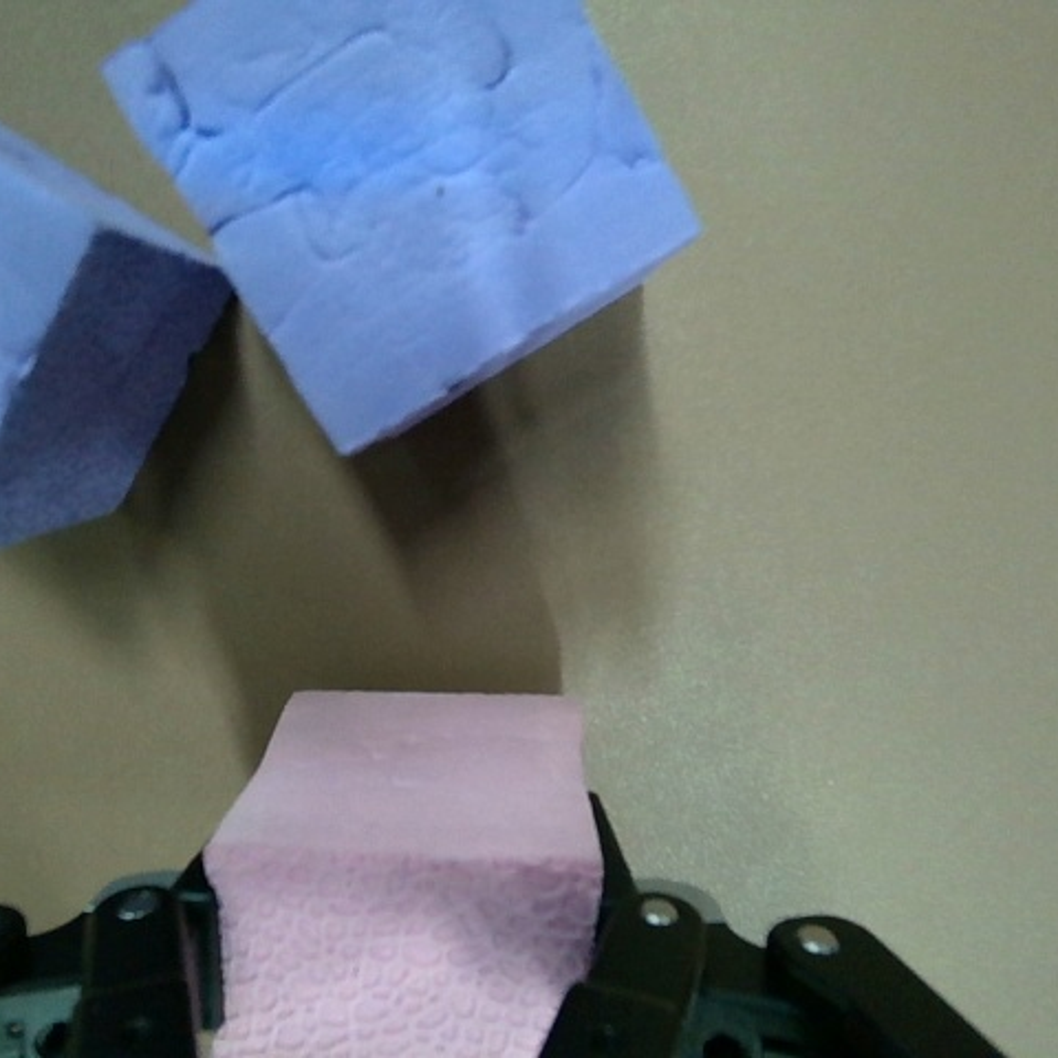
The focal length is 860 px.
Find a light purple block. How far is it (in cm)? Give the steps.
Pixel: (404, 869)
Edges: (208, 875), (600, 875)
Span in pixels = 600 - 208 = 392 px
Actual span ≈ 5.6 cm
Distance from the camera = focal length * actual span / span in pixels = 860 * 5.6 / 392 = 12.3 cm
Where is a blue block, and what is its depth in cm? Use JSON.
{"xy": [428, 181], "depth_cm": 11.4}
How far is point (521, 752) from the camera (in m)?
0.151
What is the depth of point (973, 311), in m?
0.169
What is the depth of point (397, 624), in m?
0.187
